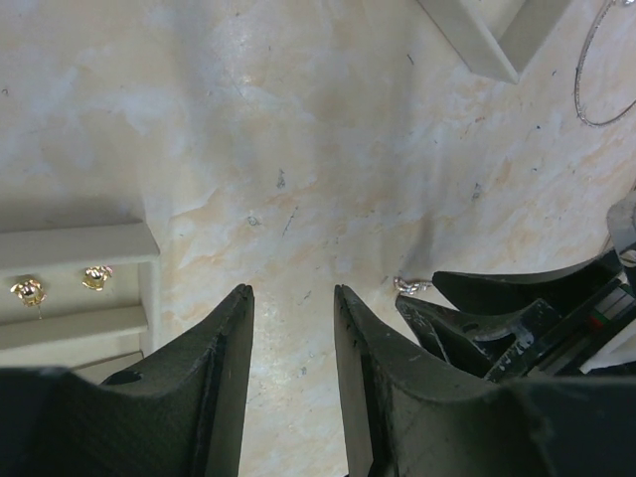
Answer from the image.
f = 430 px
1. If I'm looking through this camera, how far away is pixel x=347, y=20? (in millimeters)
195 mm
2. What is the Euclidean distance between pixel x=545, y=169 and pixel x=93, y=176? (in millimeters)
309 mm
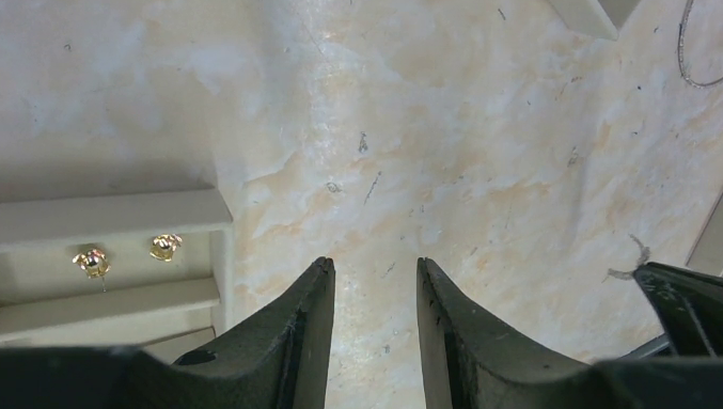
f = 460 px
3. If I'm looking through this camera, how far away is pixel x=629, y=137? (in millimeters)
309 mm
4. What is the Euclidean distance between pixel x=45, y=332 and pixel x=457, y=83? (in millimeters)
203 mm
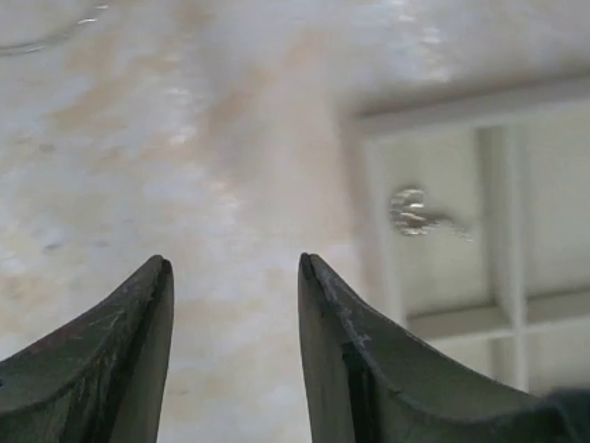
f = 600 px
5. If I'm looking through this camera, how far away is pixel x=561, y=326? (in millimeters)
235 mm
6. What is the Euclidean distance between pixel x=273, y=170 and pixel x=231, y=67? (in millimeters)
41 mm
